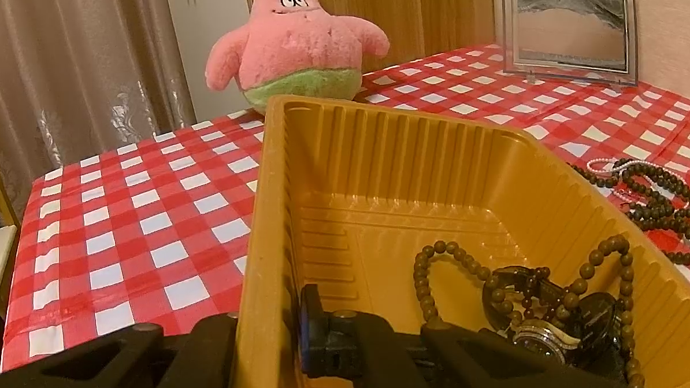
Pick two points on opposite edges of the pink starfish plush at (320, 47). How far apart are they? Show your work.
Real size ≈ 16.3 cm
Edge pixels: (251, 10), (360, 69)
Size in the image = √((360 − 251)² + (69 − 10)²) = 124 px
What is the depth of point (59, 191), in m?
0.475
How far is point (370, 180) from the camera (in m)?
0.322
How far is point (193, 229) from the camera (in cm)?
36.4
